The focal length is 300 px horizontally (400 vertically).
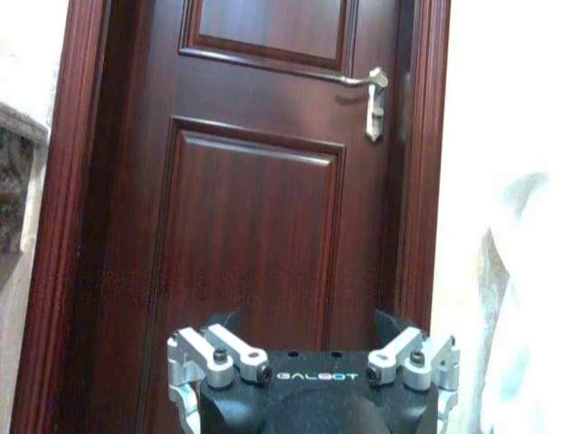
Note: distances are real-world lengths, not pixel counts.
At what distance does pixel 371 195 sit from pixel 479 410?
0.425m

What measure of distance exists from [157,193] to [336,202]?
445 millimetres

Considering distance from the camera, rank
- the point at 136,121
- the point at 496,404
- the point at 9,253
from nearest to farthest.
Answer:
the point at 9,253, the point at 496,404, the point at 136,121

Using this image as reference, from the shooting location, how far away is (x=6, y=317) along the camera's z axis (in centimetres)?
60.5

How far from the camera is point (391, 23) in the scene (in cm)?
78.3

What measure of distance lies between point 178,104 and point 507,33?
80.2cm

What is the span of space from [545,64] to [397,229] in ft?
1.504

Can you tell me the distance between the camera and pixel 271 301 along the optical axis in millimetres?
729

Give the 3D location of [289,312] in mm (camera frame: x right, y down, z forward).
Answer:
(-14, 171, 730)

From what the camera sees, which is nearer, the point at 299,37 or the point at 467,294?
the point at 467,294

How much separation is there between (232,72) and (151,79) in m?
0.201

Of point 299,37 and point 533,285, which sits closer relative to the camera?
point 533,285

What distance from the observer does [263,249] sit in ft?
2.408

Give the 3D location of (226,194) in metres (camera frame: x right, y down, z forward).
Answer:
(-0.169, -0.048, 0.736)

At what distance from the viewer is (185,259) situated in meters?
0.721

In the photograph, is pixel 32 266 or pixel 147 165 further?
pixel 147 165

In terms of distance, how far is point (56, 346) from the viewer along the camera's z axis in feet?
1.926

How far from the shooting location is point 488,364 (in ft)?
2.103

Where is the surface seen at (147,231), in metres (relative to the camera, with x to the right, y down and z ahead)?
(-0.360, 0.021, 0.717)

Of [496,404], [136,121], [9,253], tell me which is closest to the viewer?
[9,253]

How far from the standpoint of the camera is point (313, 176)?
0.750m

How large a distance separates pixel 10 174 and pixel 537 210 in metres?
1.099

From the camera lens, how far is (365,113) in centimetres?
76.4
